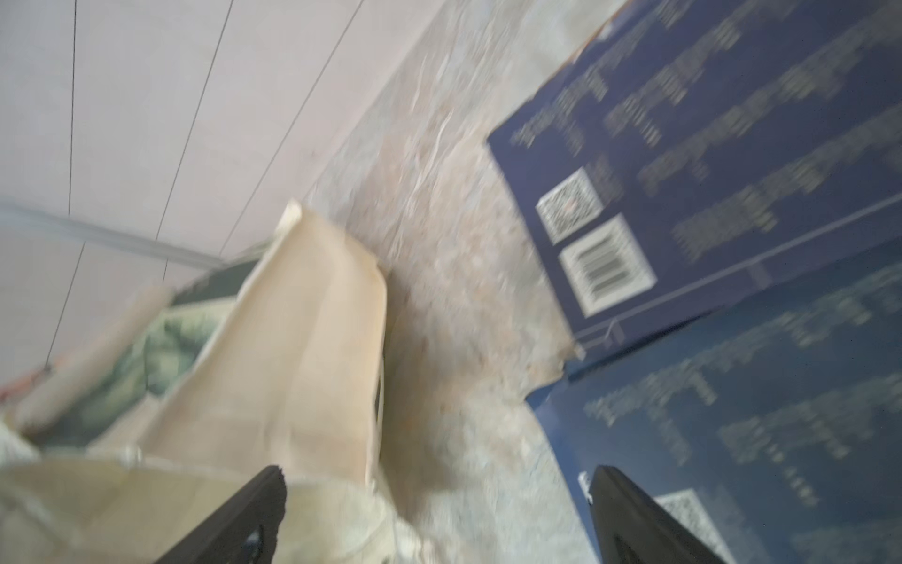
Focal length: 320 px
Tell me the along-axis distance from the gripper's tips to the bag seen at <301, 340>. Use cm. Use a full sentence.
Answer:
The fingertips would draw level with the bag seen at <301, 340> after a forward move of 12.7 centimeters.
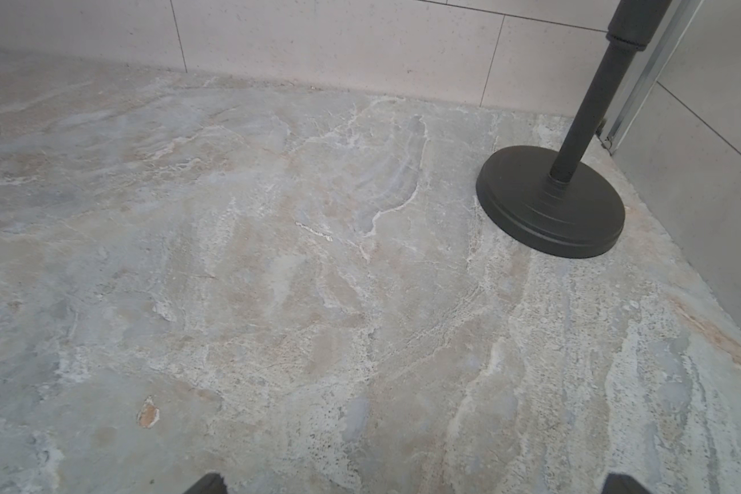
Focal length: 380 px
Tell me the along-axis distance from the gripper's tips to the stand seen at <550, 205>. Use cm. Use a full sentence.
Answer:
The fingertips would draw level with the stand seen at <550, 205> after a forward move of 20.4 centimeters.
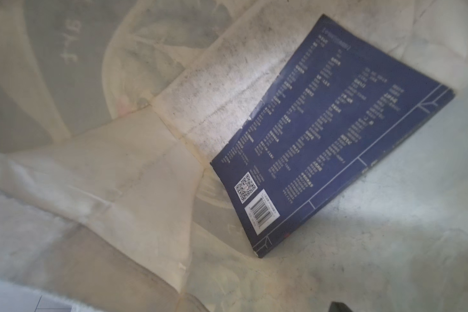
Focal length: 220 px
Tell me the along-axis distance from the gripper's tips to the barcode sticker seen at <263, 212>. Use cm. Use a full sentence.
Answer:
The fingertips would draw level with the barcode sticker seen at <263, 212> after a forward move of 10.3 centimeters.
